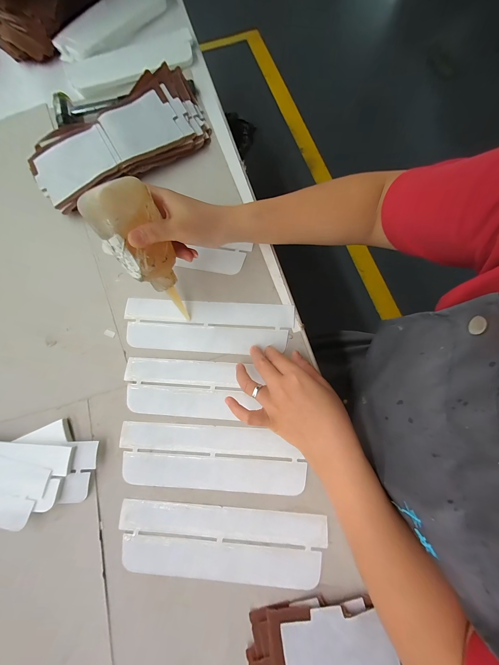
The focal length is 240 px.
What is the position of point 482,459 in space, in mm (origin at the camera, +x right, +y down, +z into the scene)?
(141, 77, 148)

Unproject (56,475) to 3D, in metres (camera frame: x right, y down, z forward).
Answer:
(-0.218, 0.162, 0.275)

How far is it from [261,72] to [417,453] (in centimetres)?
242.0

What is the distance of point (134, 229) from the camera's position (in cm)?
23.6

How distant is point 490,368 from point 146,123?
53.1 centimetres

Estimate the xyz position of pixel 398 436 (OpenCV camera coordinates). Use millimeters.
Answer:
(131, 92, 214)

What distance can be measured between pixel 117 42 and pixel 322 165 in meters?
1.203

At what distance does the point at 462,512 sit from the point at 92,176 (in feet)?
1.877

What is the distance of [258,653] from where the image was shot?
0.787 feet

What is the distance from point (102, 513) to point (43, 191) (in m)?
0.467

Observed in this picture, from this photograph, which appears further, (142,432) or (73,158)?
(73,158)

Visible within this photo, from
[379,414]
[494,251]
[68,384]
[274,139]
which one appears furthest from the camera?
[274,139]

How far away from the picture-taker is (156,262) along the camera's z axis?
0.854 ft

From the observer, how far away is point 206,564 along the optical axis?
0.867 ft

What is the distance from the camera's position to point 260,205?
0.954 ft

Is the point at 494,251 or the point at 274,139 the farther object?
the point at 274,139

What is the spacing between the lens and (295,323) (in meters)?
0.319

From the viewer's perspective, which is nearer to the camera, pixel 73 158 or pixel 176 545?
pixel 176 545

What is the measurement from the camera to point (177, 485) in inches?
11.14

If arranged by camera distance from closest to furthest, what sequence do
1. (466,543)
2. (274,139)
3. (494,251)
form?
(466,543) → (494,251) → (274,139)

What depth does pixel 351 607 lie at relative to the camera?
0.793 feet

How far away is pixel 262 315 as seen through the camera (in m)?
0.324

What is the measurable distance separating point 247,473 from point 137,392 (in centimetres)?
16.7
